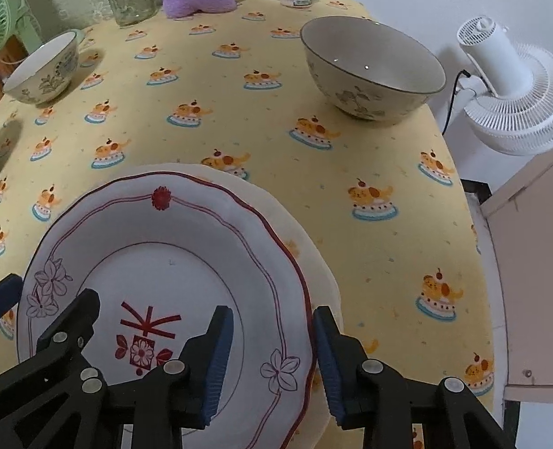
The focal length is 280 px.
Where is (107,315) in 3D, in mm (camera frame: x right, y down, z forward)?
(-99, 52, 134)

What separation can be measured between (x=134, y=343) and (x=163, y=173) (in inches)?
3.84

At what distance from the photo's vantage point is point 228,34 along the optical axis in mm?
300

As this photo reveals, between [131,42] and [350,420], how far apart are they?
476mm

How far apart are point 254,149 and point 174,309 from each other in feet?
0.449

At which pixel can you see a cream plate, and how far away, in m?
(318, 269), 0.136 m

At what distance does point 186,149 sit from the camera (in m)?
0.215

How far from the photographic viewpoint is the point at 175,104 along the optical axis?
0.789ft

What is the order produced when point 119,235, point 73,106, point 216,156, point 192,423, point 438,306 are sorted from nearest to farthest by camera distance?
point 192,423, point 119,235, point 438,306, point 216,156, point 73,106

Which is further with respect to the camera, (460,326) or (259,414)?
(460,326)

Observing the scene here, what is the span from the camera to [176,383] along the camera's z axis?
67mm

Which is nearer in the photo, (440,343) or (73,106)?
(440,343)

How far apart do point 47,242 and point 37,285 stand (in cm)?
2.8

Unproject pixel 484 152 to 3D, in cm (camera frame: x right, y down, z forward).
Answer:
(78.7, -29.0, 80.6)

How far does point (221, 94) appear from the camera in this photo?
0.245 metres

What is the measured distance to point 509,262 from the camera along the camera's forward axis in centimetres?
85.9

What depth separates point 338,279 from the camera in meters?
0.174

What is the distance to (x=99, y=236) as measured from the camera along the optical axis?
0.459 ft
